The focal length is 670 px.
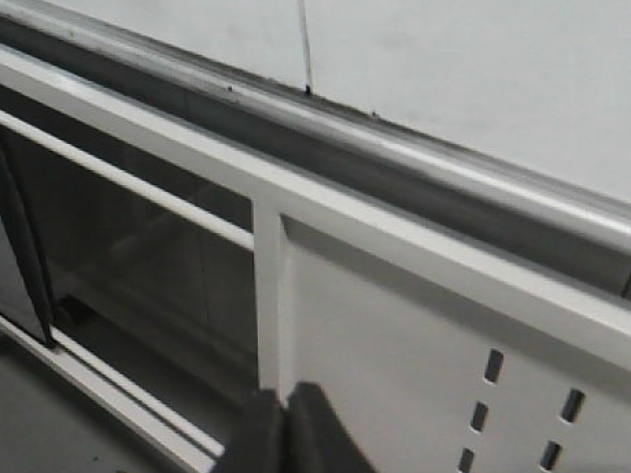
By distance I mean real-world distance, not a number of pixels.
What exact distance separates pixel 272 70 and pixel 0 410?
1.024 metres

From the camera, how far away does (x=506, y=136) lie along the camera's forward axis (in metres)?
0.262

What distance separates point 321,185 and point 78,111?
0.622 feet

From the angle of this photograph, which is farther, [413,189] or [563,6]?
[413,189]

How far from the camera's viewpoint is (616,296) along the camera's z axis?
0.280 m

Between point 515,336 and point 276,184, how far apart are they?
0.459 feet

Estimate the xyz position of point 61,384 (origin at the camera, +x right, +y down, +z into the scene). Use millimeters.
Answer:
(-447, 260, 1165)

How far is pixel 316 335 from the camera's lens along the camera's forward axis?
415 millimetres

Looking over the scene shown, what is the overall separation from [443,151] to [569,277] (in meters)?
0.076

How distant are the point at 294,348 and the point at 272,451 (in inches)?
13.85

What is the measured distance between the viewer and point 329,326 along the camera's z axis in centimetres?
40.3

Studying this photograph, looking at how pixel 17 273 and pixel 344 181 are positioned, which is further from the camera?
pixel 17 273

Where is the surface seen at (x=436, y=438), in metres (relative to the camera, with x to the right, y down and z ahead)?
(0.071, 0.119, 0.397)

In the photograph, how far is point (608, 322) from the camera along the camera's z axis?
0.275 metres

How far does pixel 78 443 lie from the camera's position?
1075 mm

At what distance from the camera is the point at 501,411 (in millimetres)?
353

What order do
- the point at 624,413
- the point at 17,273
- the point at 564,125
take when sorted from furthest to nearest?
1. the point at 17,273
2. the point at 624,413
3. the point at 564,125

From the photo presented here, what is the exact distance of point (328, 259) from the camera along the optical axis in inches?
14.58

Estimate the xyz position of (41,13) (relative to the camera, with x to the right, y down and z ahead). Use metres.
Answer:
(-0.166, -0.135, 0.408)

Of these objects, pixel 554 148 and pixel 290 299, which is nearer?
pixel 554 148

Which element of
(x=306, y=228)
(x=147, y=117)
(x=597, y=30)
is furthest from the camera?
(x=147, y=117)

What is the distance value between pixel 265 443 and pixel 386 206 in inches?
9.65

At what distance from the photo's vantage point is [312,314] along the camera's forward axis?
40.7 cm
